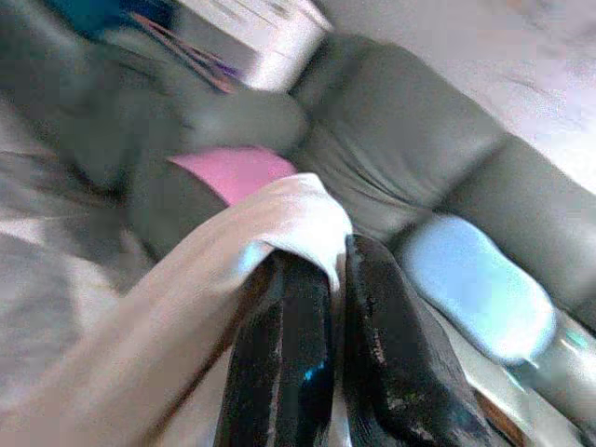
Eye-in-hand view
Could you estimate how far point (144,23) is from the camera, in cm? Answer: Approximately 95.6 centimeters.
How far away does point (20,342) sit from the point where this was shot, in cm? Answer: Approximately 82.6 centimeters.
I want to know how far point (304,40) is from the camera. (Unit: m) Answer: Approximately 1.139 meters.
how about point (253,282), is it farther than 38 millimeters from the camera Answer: Yes.
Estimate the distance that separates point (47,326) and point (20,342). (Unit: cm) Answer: Approximately 5.7 centimeters.
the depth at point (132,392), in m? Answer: Approximately 0.078 meters.
